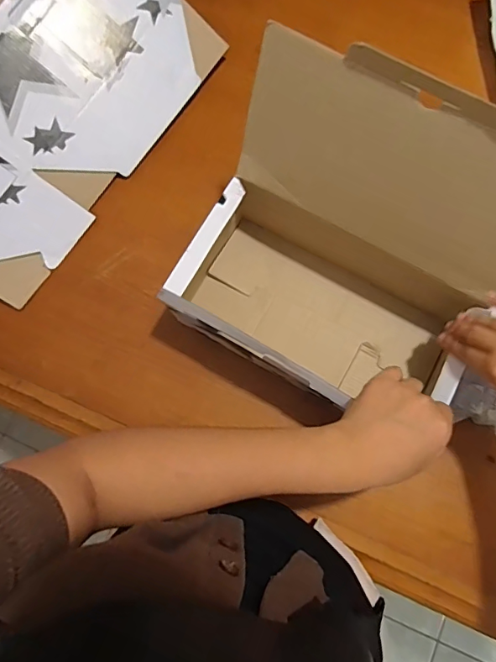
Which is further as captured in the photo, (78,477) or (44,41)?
(44,41)

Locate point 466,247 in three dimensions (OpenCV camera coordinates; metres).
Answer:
(0.197, -0.075, 0.407)

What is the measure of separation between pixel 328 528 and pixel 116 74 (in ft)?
1.85

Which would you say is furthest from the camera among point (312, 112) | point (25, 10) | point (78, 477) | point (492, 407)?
point (25, 10)

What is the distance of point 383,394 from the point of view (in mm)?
362

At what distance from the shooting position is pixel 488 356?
0.38 metres

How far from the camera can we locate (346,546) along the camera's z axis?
481 mm

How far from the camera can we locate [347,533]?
48.9 centimetres

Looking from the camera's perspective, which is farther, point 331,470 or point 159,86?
point 159,86

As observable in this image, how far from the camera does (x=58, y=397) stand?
546 mm

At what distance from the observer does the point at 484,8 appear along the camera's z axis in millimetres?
572

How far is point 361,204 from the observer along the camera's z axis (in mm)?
440

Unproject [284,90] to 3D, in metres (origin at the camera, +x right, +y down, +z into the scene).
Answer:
(0.032, -0.207, 0.393)

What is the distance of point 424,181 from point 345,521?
0.34 metres

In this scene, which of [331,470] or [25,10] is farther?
[25,10]

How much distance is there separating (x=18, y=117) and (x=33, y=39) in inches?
3.40

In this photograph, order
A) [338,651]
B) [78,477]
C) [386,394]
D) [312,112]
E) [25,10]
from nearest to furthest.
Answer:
[338,651] → [78,477] → [386,394] → [312,112] → [25,10]

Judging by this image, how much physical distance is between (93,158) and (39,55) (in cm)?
11.7

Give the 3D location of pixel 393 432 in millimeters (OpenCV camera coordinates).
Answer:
(109, 75, 346)

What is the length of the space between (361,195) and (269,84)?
0.13 m

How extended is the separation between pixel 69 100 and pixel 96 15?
3.95 inches

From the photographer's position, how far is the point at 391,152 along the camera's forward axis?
0.40 metres

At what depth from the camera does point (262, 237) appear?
560mm
